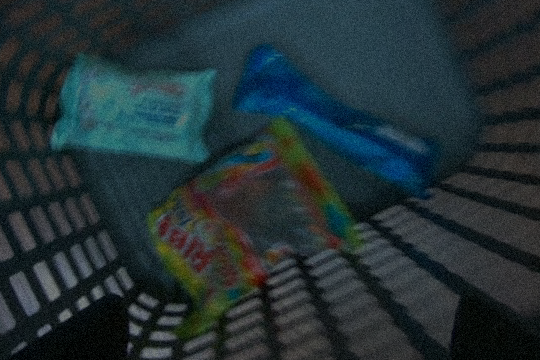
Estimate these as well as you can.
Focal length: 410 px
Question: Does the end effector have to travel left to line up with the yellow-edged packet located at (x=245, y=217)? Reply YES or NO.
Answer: YES

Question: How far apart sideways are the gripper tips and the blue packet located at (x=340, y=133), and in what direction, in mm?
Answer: From here, 49 mm right.

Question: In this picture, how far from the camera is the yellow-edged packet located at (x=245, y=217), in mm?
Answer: Its depth is about 350 mm.

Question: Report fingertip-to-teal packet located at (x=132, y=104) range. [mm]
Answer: Roughly 294 mm.

